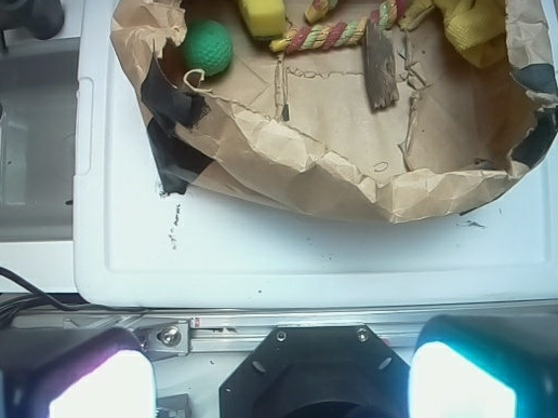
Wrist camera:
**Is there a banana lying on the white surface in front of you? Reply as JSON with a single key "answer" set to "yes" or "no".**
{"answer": "no"}

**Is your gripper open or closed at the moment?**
My gripper is open.

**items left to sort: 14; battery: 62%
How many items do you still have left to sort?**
14 items

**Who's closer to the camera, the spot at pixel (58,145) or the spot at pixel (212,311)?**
The spot at pixel (212,311).

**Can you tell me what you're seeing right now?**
I see a torn brown paper bag on a white surface, holding a green ball, a colourful rope, a piece of wood and some yellow items, with parts of my gripper at the bottom of the view.

